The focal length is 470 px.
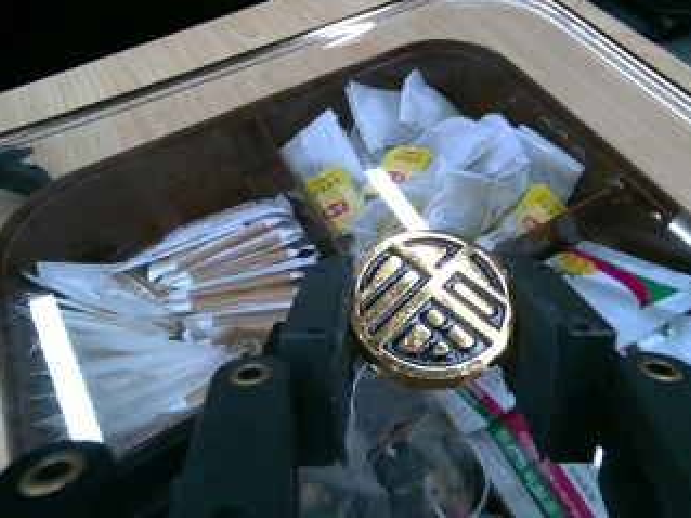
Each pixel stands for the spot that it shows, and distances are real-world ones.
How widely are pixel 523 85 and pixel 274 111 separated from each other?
127 mm

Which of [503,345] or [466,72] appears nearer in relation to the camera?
[503,345]

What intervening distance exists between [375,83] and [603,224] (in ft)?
0.453

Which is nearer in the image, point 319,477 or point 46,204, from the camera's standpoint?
point 319,477

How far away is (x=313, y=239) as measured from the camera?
223 millimetres

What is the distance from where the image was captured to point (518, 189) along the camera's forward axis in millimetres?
216

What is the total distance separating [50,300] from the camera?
201 millimetres

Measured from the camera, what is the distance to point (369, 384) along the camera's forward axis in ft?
0.526

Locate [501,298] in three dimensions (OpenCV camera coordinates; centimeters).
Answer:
(3.1, 0.8, 9.0)

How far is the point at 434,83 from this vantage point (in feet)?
0.873

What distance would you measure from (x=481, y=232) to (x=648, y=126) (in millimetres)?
176

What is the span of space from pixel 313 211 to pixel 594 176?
0.134 metres

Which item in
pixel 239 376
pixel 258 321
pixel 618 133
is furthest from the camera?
pixel 618 133

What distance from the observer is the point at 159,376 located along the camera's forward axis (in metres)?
0.174

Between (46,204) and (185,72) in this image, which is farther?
(185,72)

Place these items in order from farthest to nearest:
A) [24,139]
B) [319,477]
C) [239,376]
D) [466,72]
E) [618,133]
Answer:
[24,139]
[618,133]
[466,72]
[319,477]
[239,376]

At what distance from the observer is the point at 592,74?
0.322 meters

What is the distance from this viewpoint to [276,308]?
0.186m

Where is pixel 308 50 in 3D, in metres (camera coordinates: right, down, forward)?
(-0.028, -0.159, 0.362)

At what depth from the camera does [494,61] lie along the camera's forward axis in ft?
0.796

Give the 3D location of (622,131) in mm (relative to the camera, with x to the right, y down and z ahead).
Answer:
(181, -83, 291)

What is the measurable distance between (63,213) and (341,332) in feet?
0.633

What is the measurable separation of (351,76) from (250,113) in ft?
0.186
